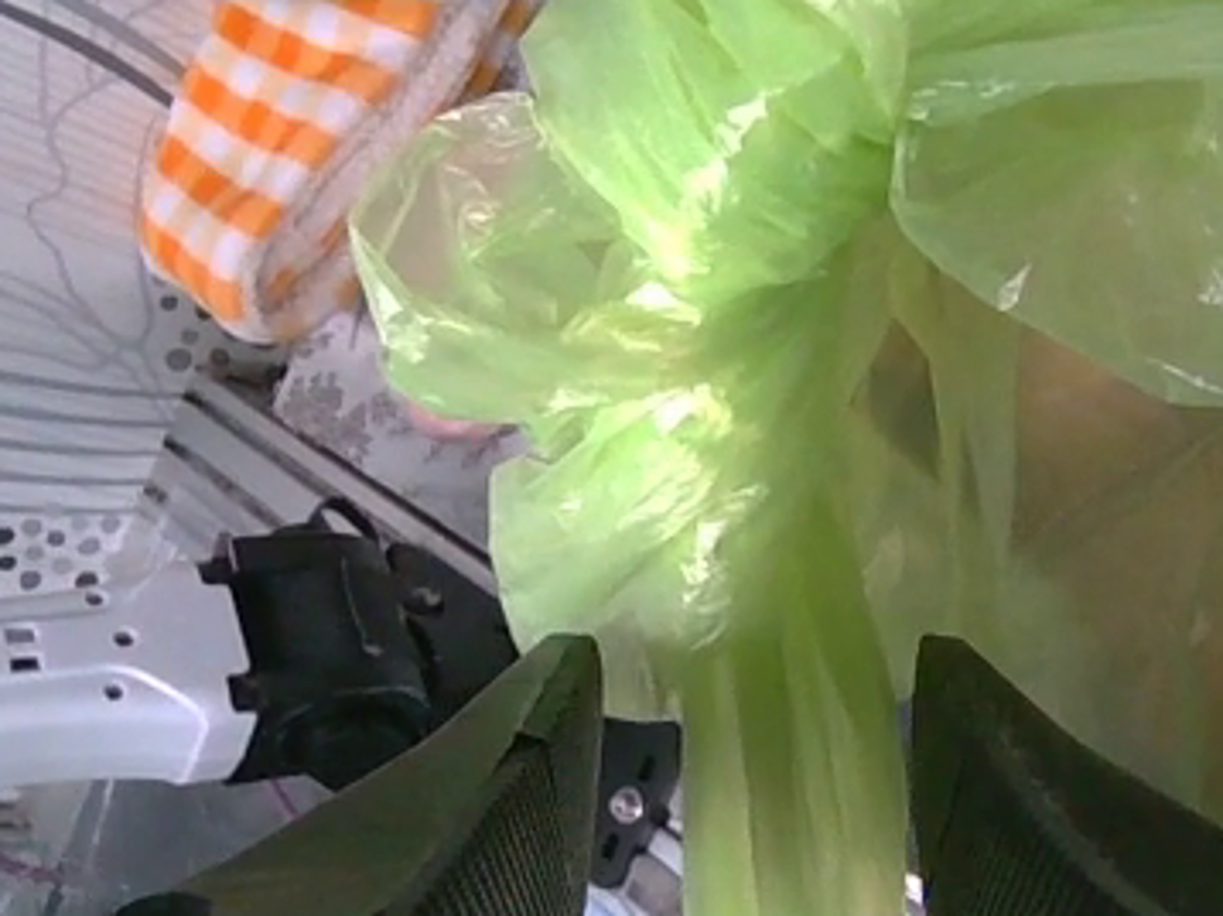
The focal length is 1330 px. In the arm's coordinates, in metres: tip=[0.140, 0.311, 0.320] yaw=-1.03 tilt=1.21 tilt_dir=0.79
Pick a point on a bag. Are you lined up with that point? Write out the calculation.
Bag: at (1149, 158)
Going straight down, the gripper lands at: (749, 657)
Offset right in the picture ≈ 0.054 m
Offset up in the picture ≈ 0.038 m
Picture right, in the arm's axes = (cos(yaw), sin(yaw)) = (cos(-1.03), sin(-1.03)) = (0.515, -0.857)
Picture up, in the arm's axes = (-sin(yaw), cos(yaw)) = (0.857, 0.515)
Move = offset right · picture right + offset up · picture up = 0.054 · (0.515, -0.857) + 0.038 · (0.857, 0.515) = (0.060, -0.027) m
New position = tip + move = (0.140, 0.311) + (0.060, -0.027) = (0.200, 0.284) m
Distance to move = √(0.060² + (-0.027)²) = 0.066 m
Lined up (within 0.02 m)? 0.066 ≥ 0.02, so no
